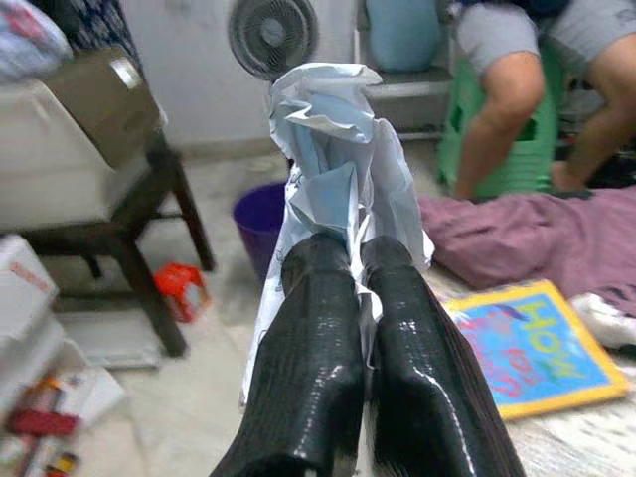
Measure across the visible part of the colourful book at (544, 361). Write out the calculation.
True size ≈ 16.6 cm
Opposite edges: (505, 287), (569, 408)
Size in the image = √((569 − 505)² + (408 − 287)²) = 137 px
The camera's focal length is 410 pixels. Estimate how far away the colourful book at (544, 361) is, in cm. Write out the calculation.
Depth = focal length × true size ÷ size in the image = 410 × 16.6 ÷ 137 = 49.7 cm
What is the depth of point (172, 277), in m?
1.106
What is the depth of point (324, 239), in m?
0.095
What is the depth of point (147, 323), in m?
0.979
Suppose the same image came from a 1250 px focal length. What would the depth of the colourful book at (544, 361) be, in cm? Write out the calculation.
Depth = focal length × true size ÷ size in the image = 1250 × 16.6 ÷ 137 = 151.5 cm
